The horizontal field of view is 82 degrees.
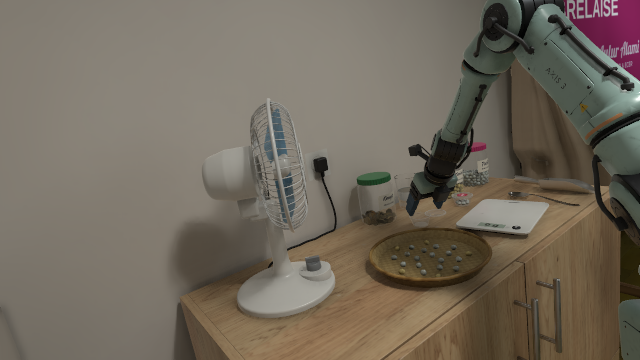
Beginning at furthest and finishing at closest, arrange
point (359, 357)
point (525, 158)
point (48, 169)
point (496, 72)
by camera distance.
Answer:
point (525, 158) → point (48, 169) → point (496, 72) → point (359, 357)

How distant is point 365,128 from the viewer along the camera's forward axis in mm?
1150

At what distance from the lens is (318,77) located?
1033 millimetres

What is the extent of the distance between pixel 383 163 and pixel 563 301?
0.603 m

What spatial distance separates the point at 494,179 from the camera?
51.63 inches

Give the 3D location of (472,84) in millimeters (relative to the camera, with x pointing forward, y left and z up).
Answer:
(655, -271, 169)

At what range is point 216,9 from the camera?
33.60 inches

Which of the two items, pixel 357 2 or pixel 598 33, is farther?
pixel 598 33

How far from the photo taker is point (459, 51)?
1.395 m

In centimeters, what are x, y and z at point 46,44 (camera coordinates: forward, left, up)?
(67.9, 50.3, 24.9)

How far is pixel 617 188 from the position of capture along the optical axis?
0.416 m

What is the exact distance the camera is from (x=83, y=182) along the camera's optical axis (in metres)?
0.729

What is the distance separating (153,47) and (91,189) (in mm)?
320

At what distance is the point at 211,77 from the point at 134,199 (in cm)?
32.3

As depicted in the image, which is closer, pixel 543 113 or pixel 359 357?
pixel 359 357

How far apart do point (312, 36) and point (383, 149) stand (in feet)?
1.372

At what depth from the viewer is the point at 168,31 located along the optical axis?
2.617 feet

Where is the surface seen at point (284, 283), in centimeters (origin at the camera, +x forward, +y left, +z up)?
(74.6, 7.2, -20.9)

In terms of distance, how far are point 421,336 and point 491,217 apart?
479 millimetres

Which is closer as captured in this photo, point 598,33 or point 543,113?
point 543,113

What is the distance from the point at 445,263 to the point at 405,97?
65.1 cm

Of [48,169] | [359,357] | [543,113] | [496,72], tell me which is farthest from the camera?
[543,113]

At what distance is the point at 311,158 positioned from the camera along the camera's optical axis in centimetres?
104.1
